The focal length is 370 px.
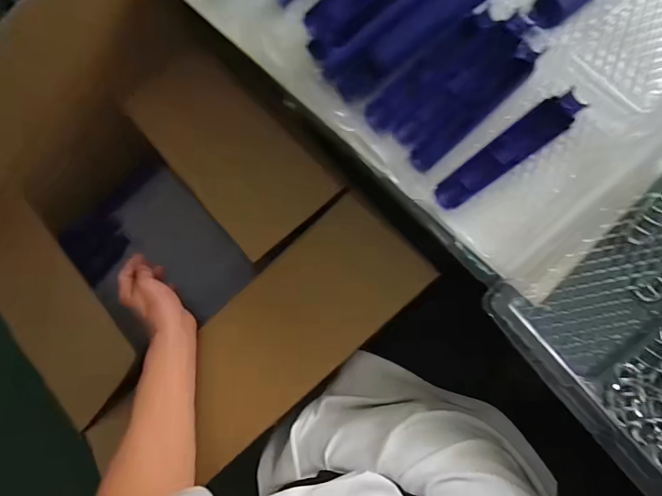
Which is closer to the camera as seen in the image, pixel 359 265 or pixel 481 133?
pixel 481 133

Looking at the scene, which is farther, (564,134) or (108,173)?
(108,173)

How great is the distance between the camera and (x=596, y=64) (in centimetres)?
37.9

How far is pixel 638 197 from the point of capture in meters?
0.341

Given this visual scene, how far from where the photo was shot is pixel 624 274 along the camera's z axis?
0.335 meters

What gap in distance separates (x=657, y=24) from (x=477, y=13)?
186 mm

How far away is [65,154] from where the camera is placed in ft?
2.224

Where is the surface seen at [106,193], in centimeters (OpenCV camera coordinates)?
(-40.8, -9.8, 74.1)

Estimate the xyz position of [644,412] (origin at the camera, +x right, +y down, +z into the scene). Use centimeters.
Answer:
(28.1, 14.7, 30.0)

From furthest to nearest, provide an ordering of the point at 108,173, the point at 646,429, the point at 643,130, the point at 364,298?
the point at 108,173
the point at 364,298
the point at 643,130
the point at 646,429

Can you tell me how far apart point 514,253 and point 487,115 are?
0.142 m

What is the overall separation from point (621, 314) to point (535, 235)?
4.25 inches

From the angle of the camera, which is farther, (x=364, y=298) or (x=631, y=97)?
(x=364, y=298)

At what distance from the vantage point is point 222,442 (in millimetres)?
458

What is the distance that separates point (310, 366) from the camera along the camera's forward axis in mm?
506

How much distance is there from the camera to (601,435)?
0.982 feet

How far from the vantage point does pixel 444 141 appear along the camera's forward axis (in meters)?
0.387

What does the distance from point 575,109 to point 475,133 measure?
97 millimetres

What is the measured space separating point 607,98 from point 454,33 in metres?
0.169

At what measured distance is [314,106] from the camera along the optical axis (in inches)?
16.80

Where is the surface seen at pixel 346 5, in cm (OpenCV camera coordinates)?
(1.9, -25.1, 40.7)

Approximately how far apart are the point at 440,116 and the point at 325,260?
9.62 inches

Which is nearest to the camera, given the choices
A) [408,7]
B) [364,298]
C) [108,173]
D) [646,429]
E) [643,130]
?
[646,429]
